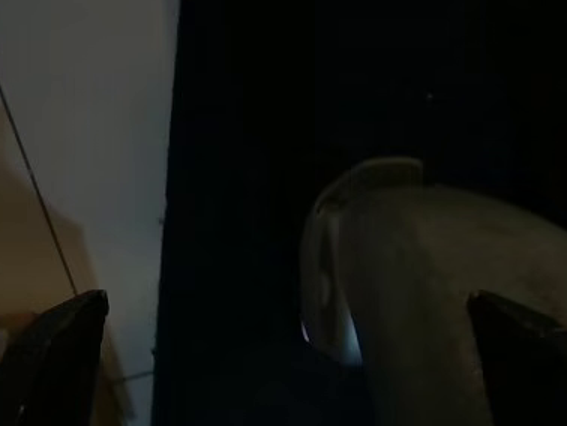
The z-distance from the camera to the spot at pixel (11, 159) is 0.506 meters.
The actual distance between the spot at pixel (89, 378) and the spot at pixel (101, 219) is close to 0.455 meters.
The spot at pixel (11, 159) and the spot at pixel (101, 39) sit about 0.130 meters from each other.
Looking at the spot at pixel (20, 225) and the spot at pixel (89, 378), the camera sits closer to the spot at pixel (89, 378).
The vector from the spot at pixel (180, 392) to the spot at pixel (20, 225) has a length of 0.225 meters.
From the lens, the spot at pixel (558, 342) is about 0.086 meters away.
Looking through the camera, the spot at pixel (101, 39) is about 0.503 meters away.
